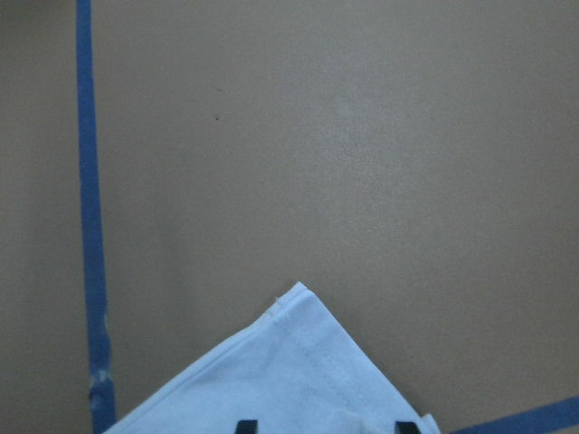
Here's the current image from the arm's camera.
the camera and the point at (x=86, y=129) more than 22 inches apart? No
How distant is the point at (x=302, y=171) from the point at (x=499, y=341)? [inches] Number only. 4.9
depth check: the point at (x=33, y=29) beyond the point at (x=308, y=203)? Yes
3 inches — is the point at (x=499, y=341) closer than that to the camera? No
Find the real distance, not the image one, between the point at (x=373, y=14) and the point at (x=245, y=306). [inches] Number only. 8.1
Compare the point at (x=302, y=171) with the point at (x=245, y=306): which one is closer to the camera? point at (x=245, y=306)
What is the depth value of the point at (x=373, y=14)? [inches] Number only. 10.8
